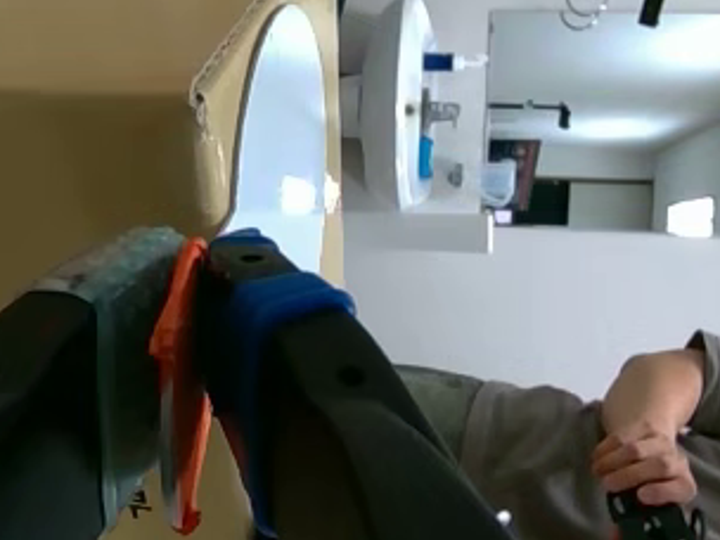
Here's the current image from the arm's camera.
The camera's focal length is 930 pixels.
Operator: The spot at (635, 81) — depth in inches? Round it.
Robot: 112
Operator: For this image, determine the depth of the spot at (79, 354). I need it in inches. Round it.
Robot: 3
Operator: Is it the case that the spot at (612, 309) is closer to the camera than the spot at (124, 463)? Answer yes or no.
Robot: No
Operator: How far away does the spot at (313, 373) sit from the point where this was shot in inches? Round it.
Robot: 3
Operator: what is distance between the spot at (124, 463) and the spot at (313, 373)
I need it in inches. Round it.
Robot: 1
